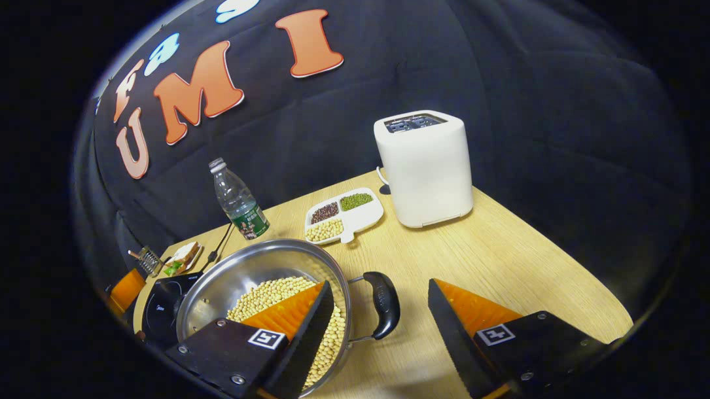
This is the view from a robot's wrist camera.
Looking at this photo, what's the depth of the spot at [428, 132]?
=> Maybe 8.8 inches.
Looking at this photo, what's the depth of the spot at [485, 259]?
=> Maybe 8.0 inches.
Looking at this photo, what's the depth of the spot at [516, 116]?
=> Maybe 17.8 inches.
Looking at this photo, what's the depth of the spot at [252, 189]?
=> Maybe 24.7 inches.
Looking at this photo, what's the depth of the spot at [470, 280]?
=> Maybe 7.4 inches.
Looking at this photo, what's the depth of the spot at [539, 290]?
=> Maybe 5.2 inches.
